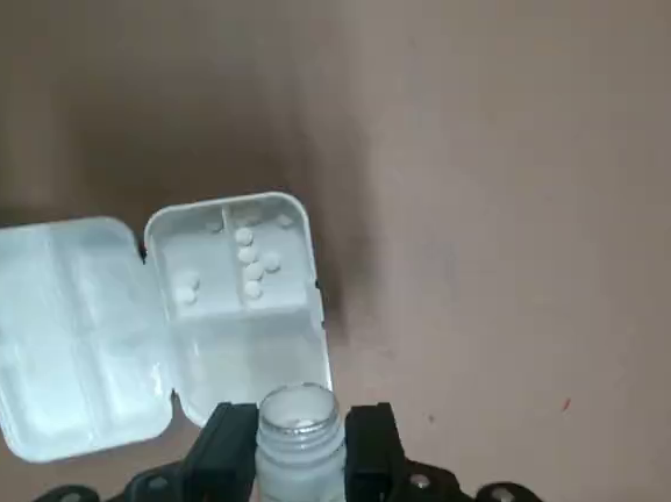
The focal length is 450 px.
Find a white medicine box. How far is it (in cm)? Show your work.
Pixel: (87, 331)
Endpoints: (122, 222), (151, 437)
Size in the image = √((151 − 122)² + (437 − 222)²) = 217 px
True size ≈ 10.5 cm
Distance = focal length × true size ÷ size in the image = 450 × 10.5 ÷ 217 = 21.8 cm
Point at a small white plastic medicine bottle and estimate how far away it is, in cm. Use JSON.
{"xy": [301, 453], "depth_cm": 12.0}
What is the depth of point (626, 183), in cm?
22.7
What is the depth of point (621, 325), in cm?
24.5
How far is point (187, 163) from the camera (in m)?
0.209
